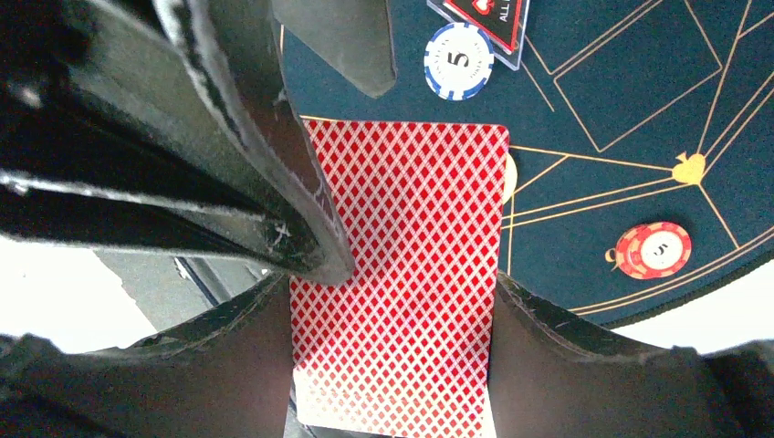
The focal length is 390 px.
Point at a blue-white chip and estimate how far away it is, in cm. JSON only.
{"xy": [458, 52], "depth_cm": 22.7}
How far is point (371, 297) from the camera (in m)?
0.117
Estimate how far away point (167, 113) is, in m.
0.061
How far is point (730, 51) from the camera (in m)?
0.247
